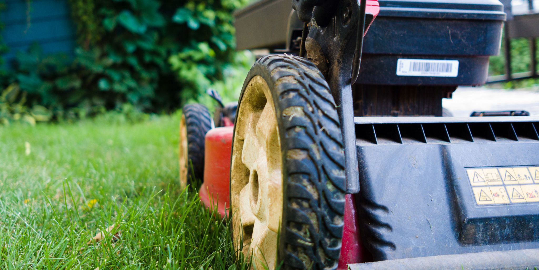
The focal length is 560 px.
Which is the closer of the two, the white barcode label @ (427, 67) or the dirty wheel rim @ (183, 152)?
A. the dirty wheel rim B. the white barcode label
B.
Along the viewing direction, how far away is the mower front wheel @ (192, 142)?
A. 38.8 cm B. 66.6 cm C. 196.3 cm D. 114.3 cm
D.
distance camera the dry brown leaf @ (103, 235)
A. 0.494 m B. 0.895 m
B.
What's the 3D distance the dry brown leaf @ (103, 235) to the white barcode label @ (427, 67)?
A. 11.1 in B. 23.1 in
B.
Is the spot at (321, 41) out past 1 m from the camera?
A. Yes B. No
B.
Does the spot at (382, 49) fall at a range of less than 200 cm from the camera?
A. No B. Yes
B.
